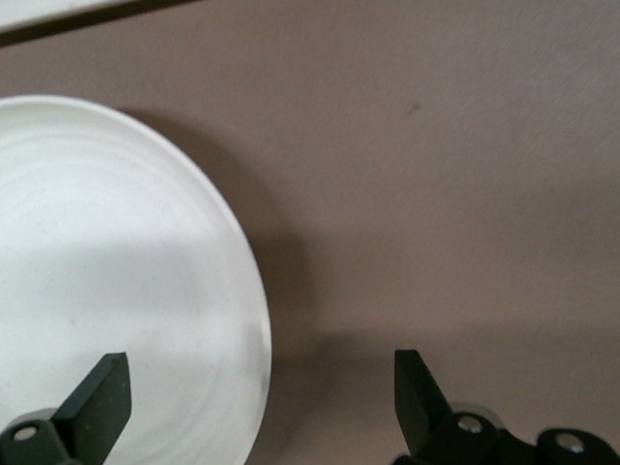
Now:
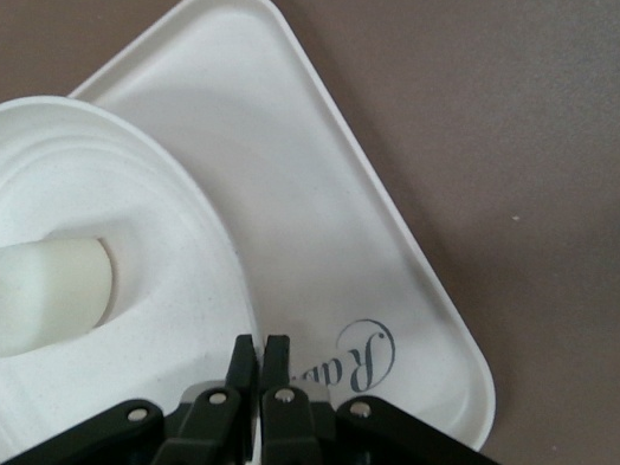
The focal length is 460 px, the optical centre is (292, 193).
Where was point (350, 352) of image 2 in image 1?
out of view
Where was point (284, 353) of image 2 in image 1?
on the gripper
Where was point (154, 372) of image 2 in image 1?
out of view
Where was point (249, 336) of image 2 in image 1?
on the gripper
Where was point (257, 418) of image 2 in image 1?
on the gripper
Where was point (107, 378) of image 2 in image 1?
out of view
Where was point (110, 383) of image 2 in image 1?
out of view
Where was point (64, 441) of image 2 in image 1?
on the gripper
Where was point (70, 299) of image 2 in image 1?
out of view
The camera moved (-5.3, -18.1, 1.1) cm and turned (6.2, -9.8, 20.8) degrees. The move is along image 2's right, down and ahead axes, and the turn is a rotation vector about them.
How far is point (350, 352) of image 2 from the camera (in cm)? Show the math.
In image 1: out of view, so can't triangulate
Depth ≈ 19.1 cm
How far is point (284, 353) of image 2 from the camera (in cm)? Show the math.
In image 1: it moves with the camera, so can't triangulate
Depth ≈ 14.5 cm
